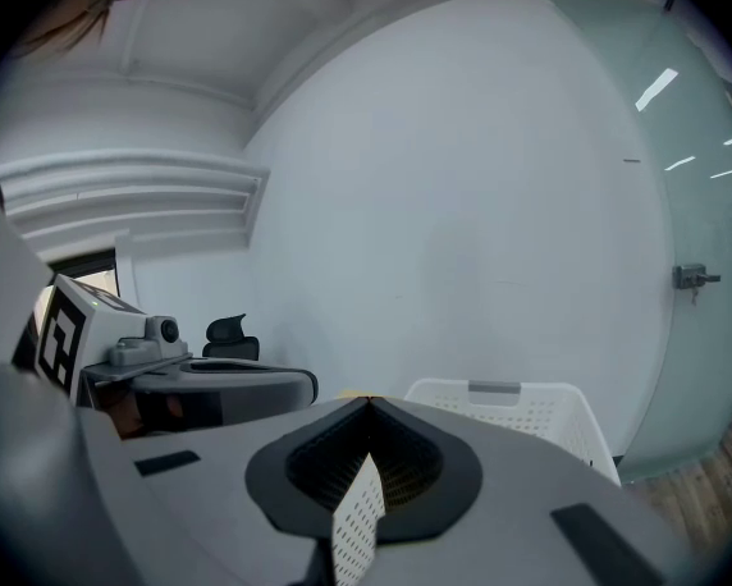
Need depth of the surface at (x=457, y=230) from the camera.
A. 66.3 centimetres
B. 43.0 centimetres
A
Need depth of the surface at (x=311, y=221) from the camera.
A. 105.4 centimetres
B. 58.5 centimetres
A
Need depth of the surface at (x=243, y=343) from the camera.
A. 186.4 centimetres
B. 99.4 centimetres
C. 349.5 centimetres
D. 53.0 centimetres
B
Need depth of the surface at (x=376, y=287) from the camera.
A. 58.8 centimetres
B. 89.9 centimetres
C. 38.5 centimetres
B
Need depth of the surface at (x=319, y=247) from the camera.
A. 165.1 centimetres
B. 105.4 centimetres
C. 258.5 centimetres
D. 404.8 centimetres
B
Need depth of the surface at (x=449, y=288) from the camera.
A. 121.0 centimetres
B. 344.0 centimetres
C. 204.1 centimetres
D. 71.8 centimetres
D
